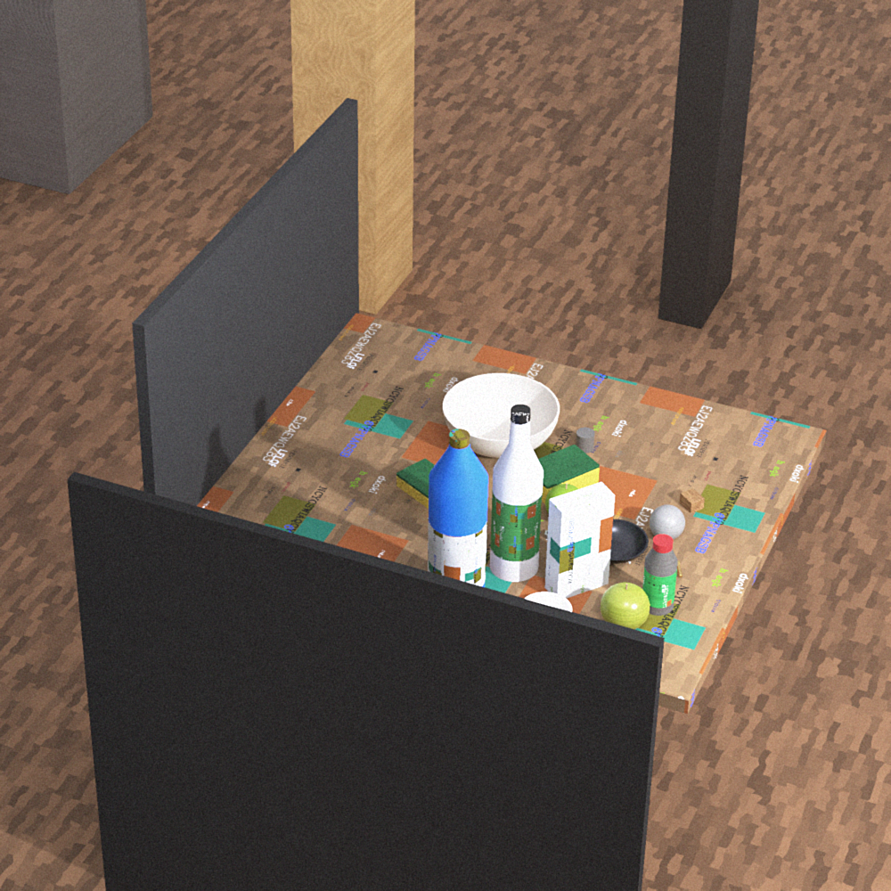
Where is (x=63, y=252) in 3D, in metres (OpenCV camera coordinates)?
(-0.946, -0.478, 6.129)

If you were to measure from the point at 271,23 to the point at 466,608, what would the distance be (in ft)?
13.304

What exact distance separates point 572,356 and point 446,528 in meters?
2.175

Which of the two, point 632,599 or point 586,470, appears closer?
point 632,599

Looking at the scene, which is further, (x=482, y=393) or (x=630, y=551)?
(x=482, y=393)

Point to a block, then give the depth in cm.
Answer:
(691, 501), 397.1 cm

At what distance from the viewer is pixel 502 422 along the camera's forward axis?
13.655ft

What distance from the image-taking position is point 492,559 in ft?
12.590

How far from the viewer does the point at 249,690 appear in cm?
365.5

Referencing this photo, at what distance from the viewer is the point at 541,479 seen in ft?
12.288

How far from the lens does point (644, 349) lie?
582.6 centimetres

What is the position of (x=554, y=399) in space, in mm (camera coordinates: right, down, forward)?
(181, -76, 4111)

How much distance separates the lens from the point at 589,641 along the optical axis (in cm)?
333.3

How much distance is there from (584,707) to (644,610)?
34.6cm

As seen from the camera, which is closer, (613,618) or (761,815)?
(613,618)

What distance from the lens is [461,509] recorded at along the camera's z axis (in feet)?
11.951

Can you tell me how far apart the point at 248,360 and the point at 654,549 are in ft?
2.505

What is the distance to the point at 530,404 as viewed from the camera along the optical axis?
4160mm
